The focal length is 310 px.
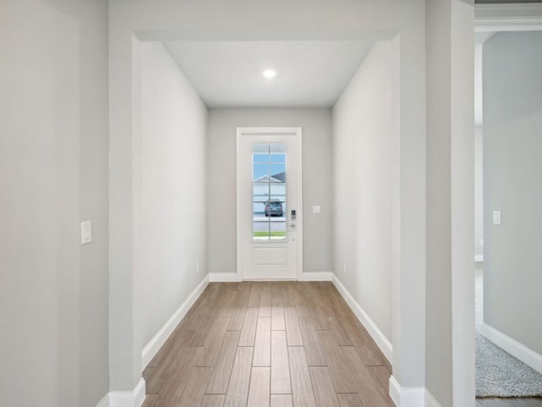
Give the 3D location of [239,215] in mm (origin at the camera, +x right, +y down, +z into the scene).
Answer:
(-483, 191, 4822)

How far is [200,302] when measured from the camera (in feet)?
12.8

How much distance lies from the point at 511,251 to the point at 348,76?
2.38m

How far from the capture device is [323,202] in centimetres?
486

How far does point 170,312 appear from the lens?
303 cm

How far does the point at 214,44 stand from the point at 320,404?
2940 millimetres

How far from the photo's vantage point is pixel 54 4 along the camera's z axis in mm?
1432

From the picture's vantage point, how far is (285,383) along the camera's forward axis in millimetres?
2149

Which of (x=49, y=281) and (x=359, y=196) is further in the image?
(x=359, y=196)

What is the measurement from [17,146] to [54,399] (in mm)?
1133

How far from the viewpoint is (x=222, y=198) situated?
4848 mm

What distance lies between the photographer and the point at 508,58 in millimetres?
2569

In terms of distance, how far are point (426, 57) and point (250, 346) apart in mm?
2536

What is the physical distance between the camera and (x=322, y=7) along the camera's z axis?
1861 mm

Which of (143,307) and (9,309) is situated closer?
(9,309)

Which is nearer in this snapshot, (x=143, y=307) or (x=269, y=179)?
(x=143, y=307)

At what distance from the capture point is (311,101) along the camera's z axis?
4.45m

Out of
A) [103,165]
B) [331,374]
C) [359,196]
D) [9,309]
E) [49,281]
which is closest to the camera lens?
[9,309]

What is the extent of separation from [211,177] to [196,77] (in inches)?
64.3

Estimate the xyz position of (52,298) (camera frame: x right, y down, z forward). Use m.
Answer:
(-0.98, 0.43, 1.41)

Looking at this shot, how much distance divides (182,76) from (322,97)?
6.20 feet

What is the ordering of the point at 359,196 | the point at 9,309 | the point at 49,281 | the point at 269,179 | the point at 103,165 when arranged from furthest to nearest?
the point at 269,179 > the point at 359,196 > the point at 103,165 > the point at 49,281 > the point at 9,309

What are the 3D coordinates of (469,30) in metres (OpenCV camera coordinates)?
(1.03, -0.89, 1.61)
